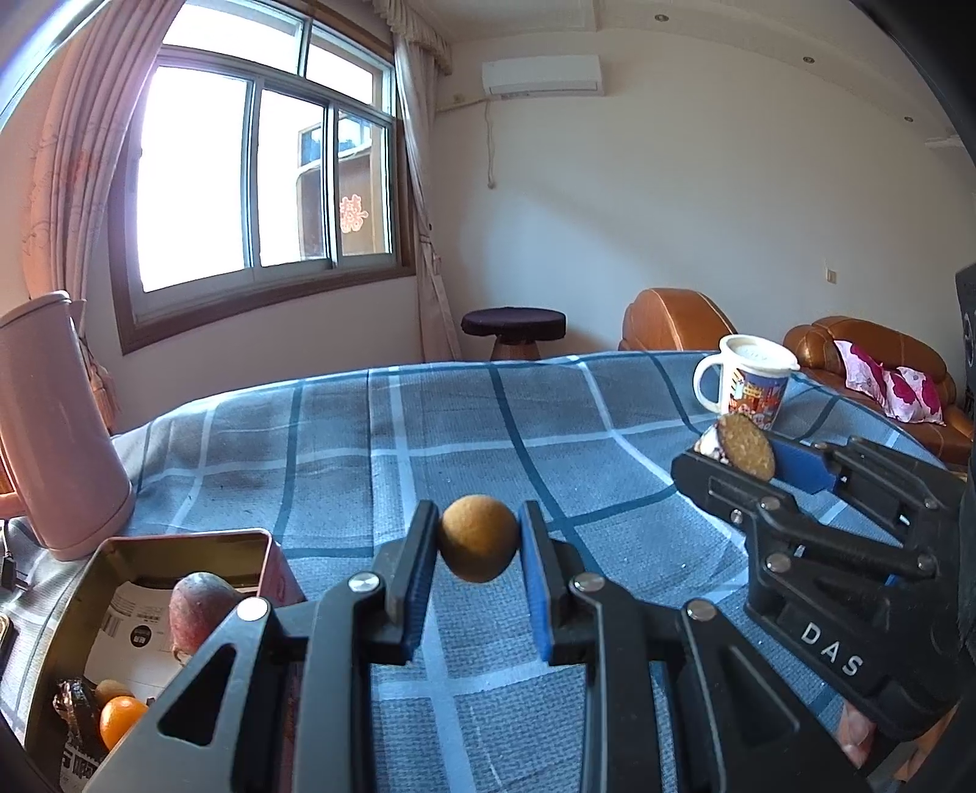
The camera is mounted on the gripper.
Which half of the photo, left or right, would you crop off to keep the reddish fruit at 201,598? Answer: Right
Would you need to subtract from the reddish fruit at 201,598's x-coordinate to reach the centre's x? Answer: No
